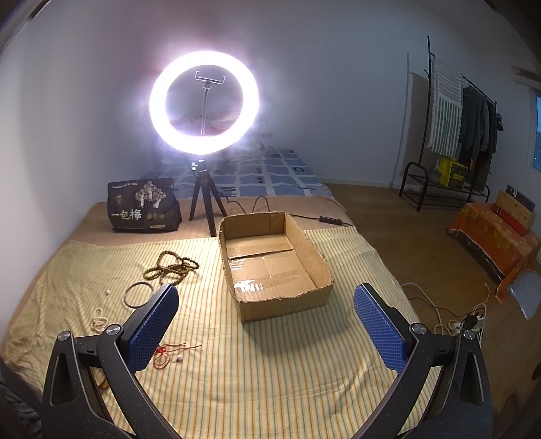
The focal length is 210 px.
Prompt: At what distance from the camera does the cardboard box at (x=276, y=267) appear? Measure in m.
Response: 0.437 m

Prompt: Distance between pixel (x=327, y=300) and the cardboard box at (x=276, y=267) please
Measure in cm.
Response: 13.7 cm

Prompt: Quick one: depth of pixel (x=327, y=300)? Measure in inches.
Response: 13.5 in

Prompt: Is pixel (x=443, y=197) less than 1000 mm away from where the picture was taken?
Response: nope

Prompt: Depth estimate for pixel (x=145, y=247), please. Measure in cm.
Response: 47.7 cm

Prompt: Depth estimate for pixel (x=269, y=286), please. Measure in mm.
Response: 385 mm

